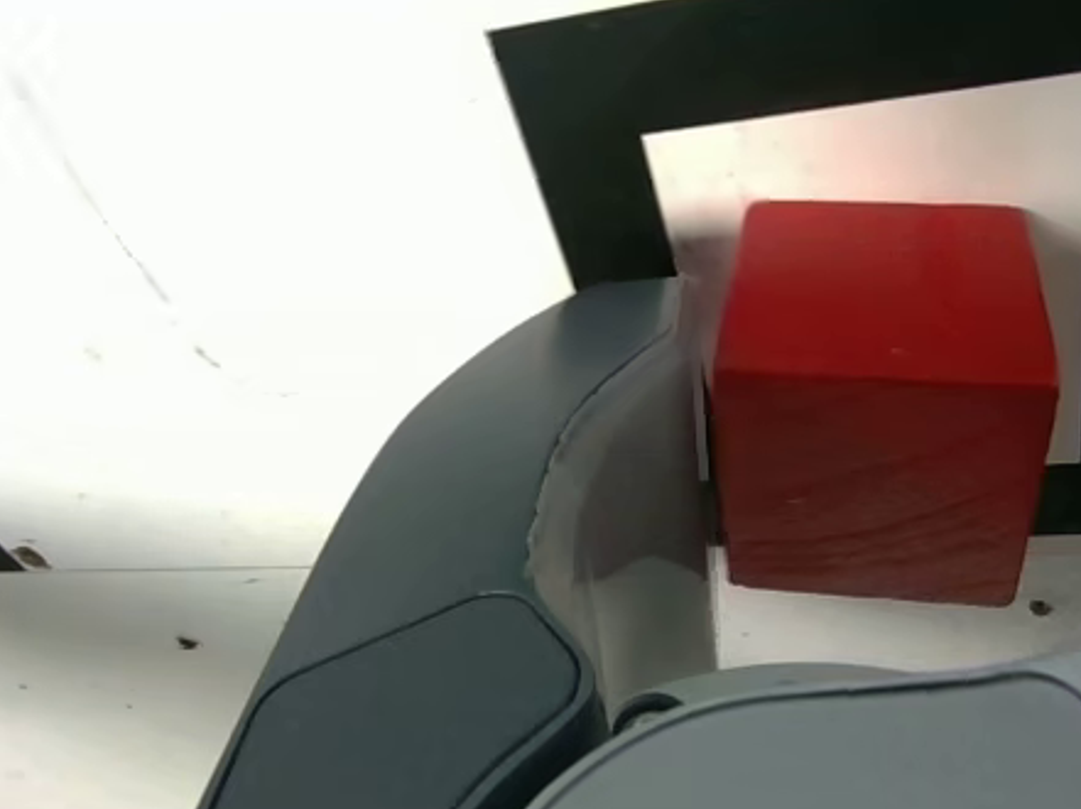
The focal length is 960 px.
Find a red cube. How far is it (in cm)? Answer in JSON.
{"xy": [883, 368], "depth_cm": 11.1}
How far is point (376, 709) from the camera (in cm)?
6.8
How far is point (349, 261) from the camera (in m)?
0.16
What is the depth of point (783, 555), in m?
0.13
